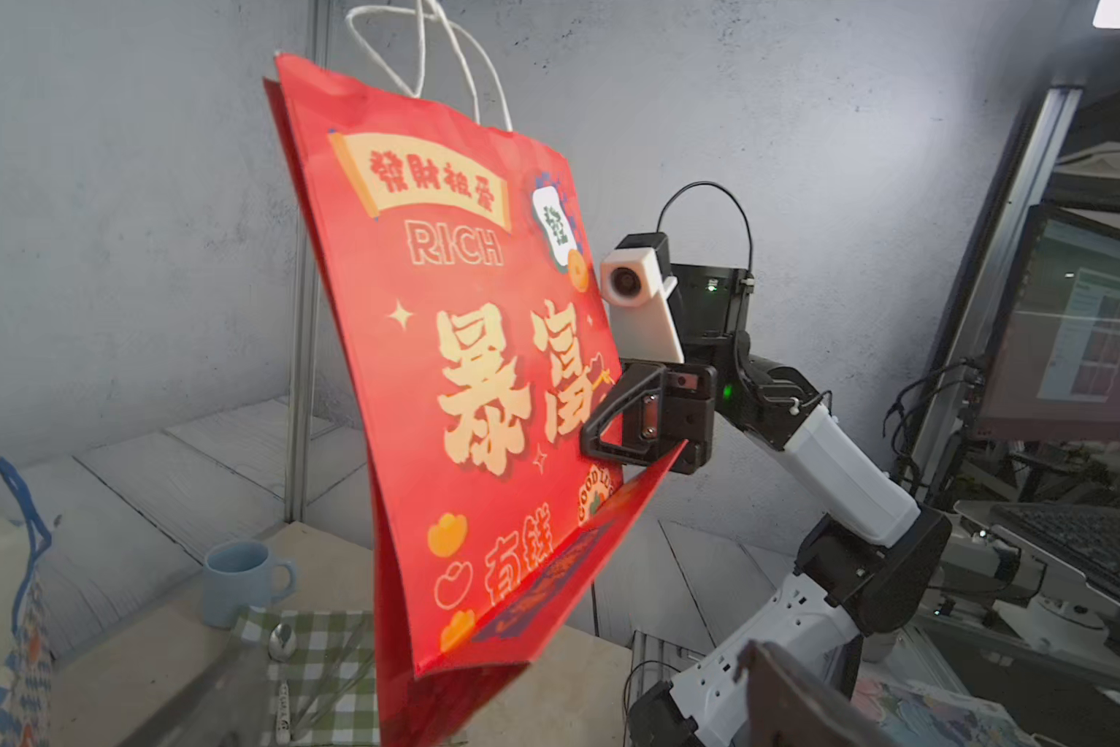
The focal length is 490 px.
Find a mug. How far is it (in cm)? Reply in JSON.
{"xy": [240, 561], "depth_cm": 76.0}
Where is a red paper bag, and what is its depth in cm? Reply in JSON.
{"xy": [439, 206], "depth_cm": 20.3}
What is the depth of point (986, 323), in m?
0.61
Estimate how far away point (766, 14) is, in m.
0.64
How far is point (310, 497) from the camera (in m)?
1.01
